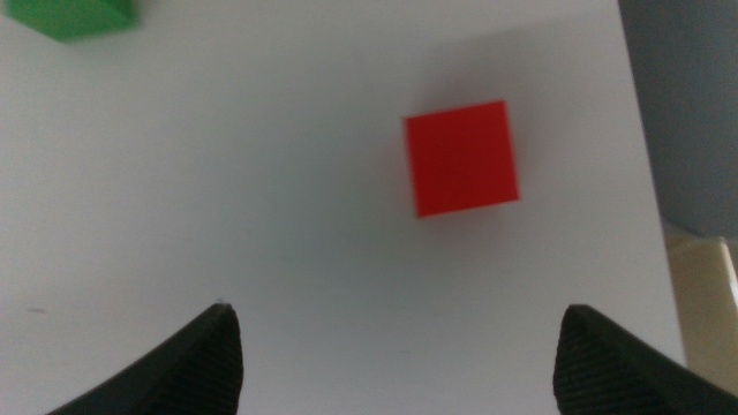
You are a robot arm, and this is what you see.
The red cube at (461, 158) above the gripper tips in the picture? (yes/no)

Yes.

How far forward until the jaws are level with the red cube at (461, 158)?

136mm.

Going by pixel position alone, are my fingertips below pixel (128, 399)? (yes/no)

No.

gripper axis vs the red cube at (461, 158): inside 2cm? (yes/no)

No.

